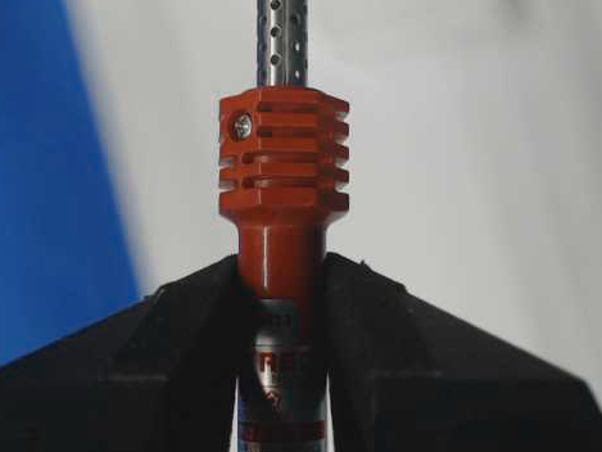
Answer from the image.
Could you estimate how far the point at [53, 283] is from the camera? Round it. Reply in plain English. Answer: The point at [53, 283] appears at a camera distance of 0.29 m.
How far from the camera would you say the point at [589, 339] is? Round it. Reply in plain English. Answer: The picture puts the point at [589, 339] at a depth of 0.27 m.
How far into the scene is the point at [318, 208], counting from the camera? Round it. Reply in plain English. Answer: The point at [318, 208] appears at a camera distance of 0.15 m.
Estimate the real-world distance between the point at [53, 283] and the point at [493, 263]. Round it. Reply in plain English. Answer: Straight-line distance, the point at [53, 283] to the point at [493, 263]: 0.15 m.
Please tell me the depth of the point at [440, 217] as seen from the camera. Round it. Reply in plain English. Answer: From the viewpoint of this photo, the point at [440, 217] is 0.28 m away.
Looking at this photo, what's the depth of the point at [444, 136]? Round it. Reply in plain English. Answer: Measured from the camera, the point at [444, 136] is 0.28 m away.
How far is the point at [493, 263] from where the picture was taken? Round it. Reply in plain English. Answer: The range from the camera to the point at [493, 263] is 0.28 m.
